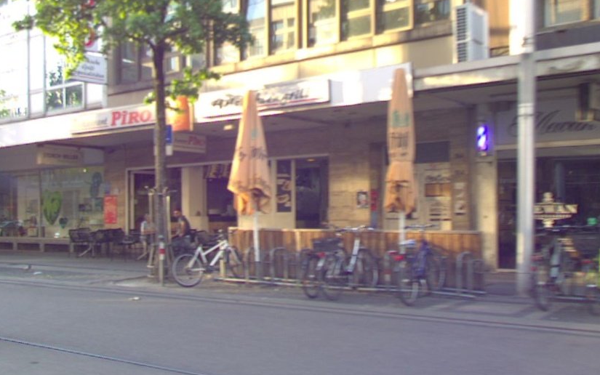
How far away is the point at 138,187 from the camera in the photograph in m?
21.8

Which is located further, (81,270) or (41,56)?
(41,56)

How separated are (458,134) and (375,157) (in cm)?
217

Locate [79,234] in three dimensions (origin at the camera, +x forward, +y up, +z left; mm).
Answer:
(24692, -1577, 7630)

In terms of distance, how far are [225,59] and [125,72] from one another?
4.01 meters

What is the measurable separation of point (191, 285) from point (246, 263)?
132 cm

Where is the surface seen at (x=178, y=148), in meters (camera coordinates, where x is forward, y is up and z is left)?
(18.03, 0.94, 3.04)

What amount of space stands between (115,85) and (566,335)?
16833mm

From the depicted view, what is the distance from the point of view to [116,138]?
1961 cm

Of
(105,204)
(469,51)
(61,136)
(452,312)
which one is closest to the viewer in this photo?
(452,312)

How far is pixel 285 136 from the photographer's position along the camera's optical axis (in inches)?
704

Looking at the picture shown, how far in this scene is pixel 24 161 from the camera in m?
25.1

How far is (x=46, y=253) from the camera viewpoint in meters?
24.3

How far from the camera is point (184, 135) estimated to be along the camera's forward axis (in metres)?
18.2

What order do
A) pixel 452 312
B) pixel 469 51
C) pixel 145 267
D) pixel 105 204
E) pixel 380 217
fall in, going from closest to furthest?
pixel 452 312
pixel 469 51
pixel 380 217
pixel 145 267
pixel 105 204

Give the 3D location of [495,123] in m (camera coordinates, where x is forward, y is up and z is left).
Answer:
(14.78, 1.25, -3.89)

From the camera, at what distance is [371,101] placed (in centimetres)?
1335

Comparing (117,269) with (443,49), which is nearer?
(443,49)

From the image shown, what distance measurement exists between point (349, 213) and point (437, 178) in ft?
7.03

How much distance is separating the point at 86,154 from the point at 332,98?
1186cm

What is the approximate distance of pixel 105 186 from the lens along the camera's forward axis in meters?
23.8

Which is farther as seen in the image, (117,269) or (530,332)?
(117,269)

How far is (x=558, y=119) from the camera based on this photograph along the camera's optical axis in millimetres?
14086
